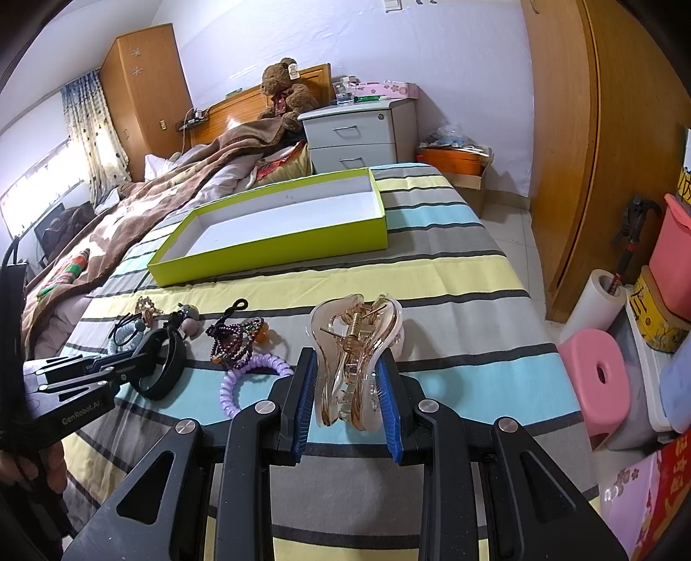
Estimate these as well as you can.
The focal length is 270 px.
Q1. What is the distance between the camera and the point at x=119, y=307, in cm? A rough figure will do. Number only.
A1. 27

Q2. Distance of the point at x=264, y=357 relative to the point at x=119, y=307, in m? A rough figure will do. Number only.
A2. 0.27

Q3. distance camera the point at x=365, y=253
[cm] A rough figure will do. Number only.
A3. 24

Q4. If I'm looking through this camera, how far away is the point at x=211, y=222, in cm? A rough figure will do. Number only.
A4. 37

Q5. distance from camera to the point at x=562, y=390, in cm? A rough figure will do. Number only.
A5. 11

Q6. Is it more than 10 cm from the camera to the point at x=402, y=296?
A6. Yes

